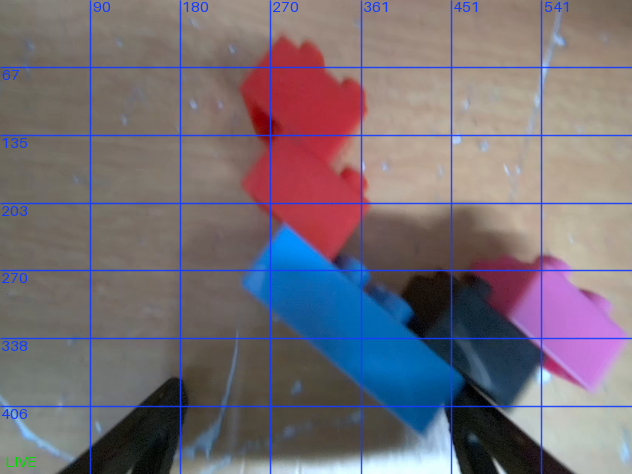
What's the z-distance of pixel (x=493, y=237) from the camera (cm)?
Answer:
Approx. 10.9cm
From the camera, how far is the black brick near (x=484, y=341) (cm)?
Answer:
Approx. 7.3cm
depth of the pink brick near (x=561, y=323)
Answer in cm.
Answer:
Approx. 7.5cm
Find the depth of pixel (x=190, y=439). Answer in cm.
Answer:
Approx. 9.6cm
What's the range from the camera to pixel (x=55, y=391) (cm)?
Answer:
Approx. 9.3cm
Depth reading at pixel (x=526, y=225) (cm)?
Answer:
Approx. 11.1cm
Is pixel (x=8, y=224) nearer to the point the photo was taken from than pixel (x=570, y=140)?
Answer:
Yep
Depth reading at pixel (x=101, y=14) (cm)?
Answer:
Approx. 9.9cm
